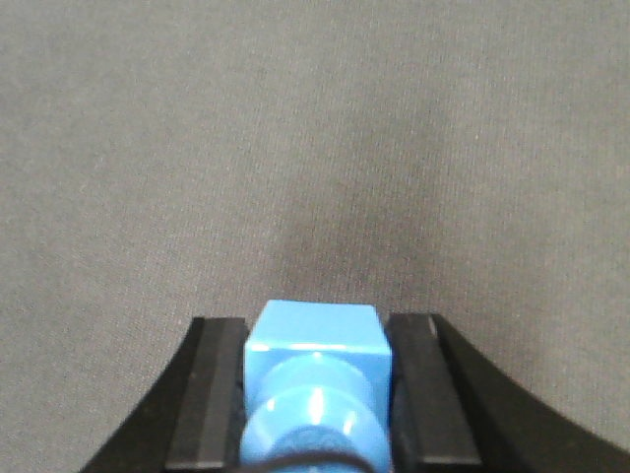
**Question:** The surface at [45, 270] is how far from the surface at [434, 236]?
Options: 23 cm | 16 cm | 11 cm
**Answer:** 23 cm

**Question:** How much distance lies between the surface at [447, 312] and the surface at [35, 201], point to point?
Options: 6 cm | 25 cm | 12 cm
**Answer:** 25 cm

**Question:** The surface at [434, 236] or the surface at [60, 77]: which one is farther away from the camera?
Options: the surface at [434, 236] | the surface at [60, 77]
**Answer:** the surface at [60, 77]

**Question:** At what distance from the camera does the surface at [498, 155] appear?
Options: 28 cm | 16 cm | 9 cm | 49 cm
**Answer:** 28 cm

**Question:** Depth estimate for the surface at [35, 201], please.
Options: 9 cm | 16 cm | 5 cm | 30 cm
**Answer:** 30 cm

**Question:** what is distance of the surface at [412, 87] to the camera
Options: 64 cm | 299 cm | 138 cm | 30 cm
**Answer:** 30 cm

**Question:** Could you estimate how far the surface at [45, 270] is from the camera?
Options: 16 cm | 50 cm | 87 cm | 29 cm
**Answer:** 29 cm

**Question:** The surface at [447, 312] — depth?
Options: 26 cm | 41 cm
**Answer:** 26 cm

